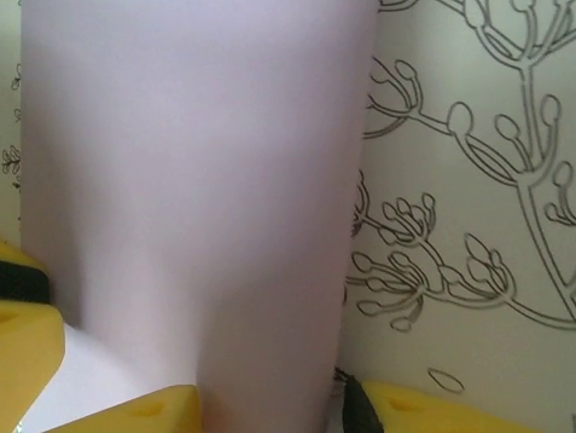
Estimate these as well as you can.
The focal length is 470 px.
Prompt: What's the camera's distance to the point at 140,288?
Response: 0.108 m

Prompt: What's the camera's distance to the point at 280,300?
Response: 0.094 m

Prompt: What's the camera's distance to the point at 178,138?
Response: 0.098 m

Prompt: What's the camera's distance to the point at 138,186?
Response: 0.104 m

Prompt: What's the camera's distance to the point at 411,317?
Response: 0.090 m

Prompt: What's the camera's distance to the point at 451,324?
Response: 0.088 m

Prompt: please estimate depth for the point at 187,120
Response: 0.097 m

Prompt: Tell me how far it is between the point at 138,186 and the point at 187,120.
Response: 0.020 m

